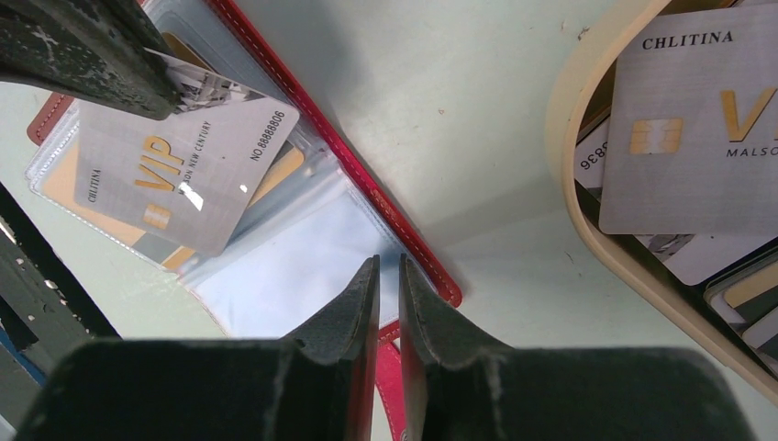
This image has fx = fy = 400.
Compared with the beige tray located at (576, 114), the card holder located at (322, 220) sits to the left in the photo.
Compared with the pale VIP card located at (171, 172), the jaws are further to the right in the image.
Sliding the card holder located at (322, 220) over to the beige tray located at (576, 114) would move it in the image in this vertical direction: up.
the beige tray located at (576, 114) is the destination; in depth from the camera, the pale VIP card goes closer
